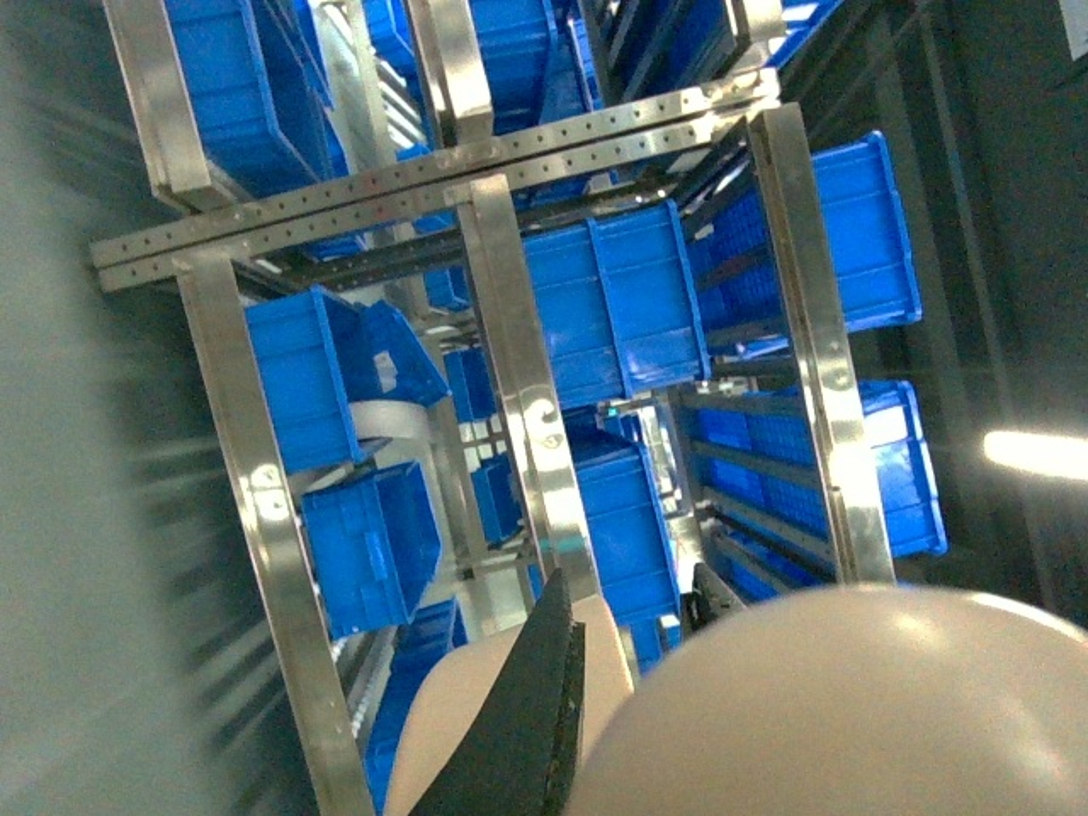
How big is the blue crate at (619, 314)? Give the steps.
Physical size ≈ 33.7 cm
Edges: (598, 221), (637, 393)
Size in the image = sqrt((637 - 598)^2 + (393 - 221)^2) = 176 px
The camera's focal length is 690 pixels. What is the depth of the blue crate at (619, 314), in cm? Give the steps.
Distance = focal length * physical size / size in the image = 690 * 33.7 / 176 = 132.1 cm
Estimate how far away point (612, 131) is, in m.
1.370
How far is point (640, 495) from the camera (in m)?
1.328
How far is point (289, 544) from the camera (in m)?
1.335
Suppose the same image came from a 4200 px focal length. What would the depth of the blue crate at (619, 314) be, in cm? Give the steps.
Distance = focal length * physical size / size in the image = 4200 * 33.7 / 176 = 804.2 cm
